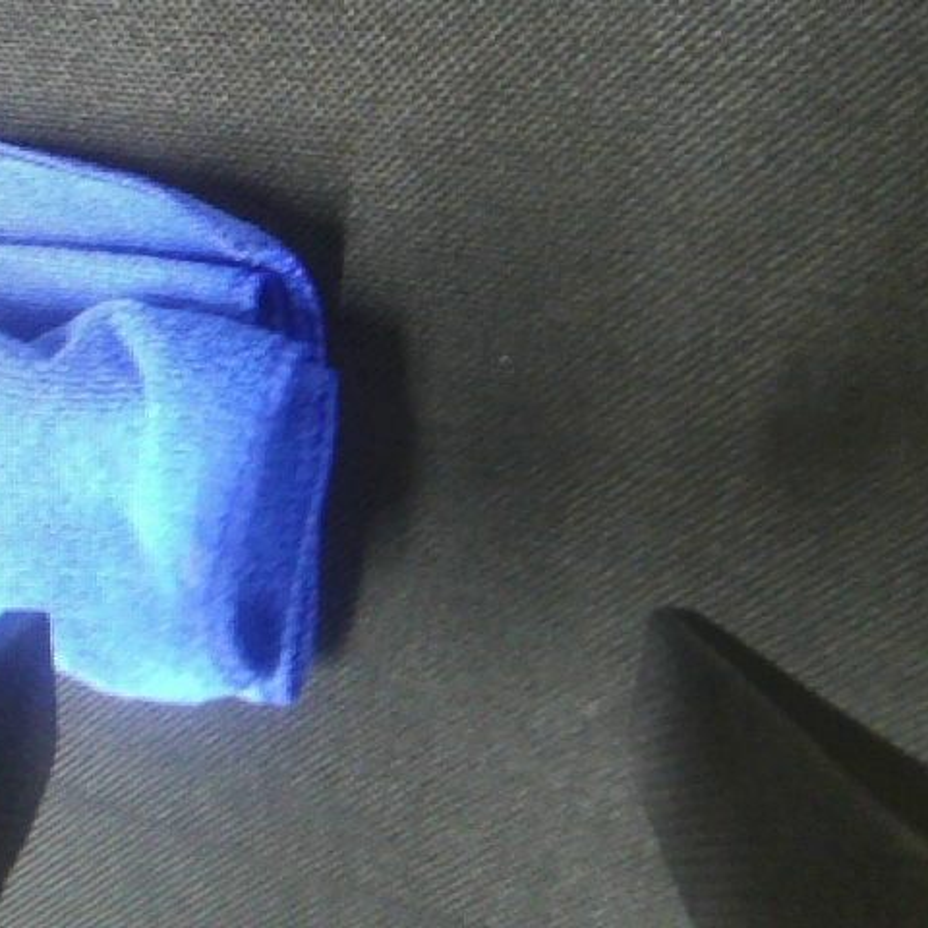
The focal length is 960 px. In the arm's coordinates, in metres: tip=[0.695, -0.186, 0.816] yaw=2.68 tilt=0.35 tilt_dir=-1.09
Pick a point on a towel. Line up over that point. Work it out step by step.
Towel: pixel (28, 381)
Going straight down, the gripper lands at: (421, 565)
Error right in the picture ≈ -0.067 m
Error up in the picture ≈ 0.031 m
Picture right, in the arm's axes = (cos(yaw), sin(yaw)) = (cos(2.68), sin(2.68)) = (-0.895, 0.445)
Picture up, in the arm's axes = (-sin(yaw), cos(yaw)) = (-0.445, -0.895)
Move = error right × picture right + error up × picture up = -0.067 × (-0.895, 0.445) + 0.031 × (-0.445, -0.895) = (0.046, -0.058) m
Goal = tip + move = (0.695, -0.186) + (0.046, -0.058) = (0.741, -0.244) m
Length of the move = √(0.046² + (-0.058)²) = 0.074 m
Already lined up (within 0.02 m)? 0.074 ≥ 0.02, so no
